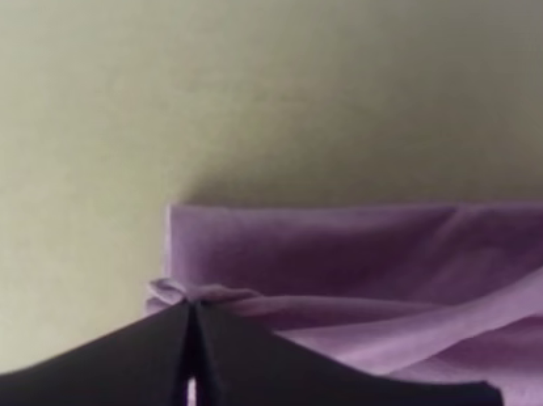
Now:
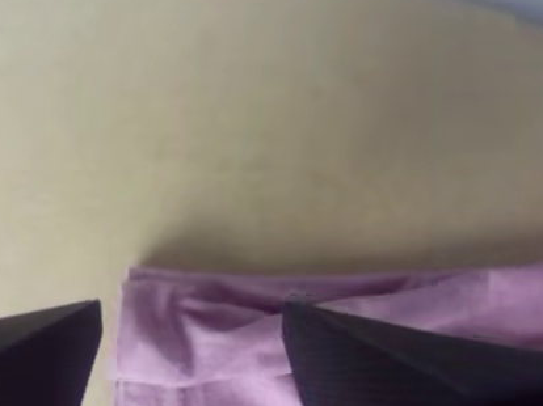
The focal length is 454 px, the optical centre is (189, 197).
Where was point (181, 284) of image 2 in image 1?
[233, 217]
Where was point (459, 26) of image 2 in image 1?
out of view
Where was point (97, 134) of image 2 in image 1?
[129, 69]
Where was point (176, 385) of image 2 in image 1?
hidden
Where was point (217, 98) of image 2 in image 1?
[248, 34]
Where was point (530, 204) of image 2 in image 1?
out of view
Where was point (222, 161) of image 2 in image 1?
[258, 93]
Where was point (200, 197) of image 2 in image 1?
[238, 127]
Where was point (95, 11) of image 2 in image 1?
out of view
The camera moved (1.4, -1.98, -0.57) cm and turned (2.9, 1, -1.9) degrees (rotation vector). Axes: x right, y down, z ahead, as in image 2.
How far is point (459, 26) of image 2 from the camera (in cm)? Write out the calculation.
Same point in image 1: out of view, so can't triangulate
Estimated depth ≈ 27.0 cm
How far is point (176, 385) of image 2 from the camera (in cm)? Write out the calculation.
Same point in image 1: hidden, so can't triangulate
Estimated depth ≈ 16.9 cm
